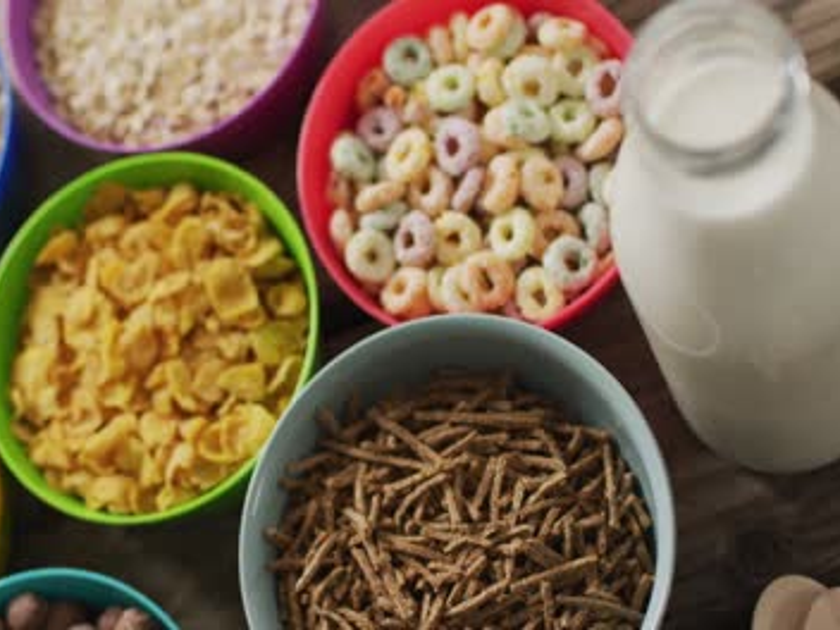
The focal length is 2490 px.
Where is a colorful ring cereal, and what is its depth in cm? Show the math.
Pixel: (485, 165)
Opposite edges: (435, 311), (535, 15)
Apparent span = √((535 - 435)² + (311 - 15)²) = 312 px
Actual span ≈ 10.0 cm
Depth = focal length × actual span / apparent span = 2490 × 10.0 / 312 = 79.8 cm
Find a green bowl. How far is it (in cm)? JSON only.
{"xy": [17, 297], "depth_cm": 84.5}
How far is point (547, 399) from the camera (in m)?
0.77
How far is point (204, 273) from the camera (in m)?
0.82
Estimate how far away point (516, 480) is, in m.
0.75
